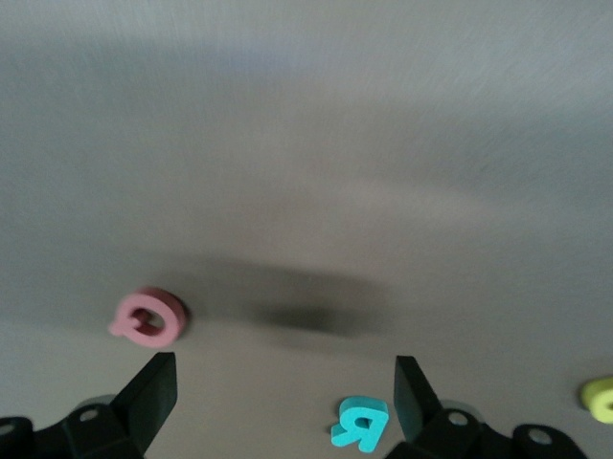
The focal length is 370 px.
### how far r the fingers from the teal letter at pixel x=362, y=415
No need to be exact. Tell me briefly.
roughly 7 cm

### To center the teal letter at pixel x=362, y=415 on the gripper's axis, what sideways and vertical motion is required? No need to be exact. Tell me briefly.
Shift 4 cm right and 4 cm down.

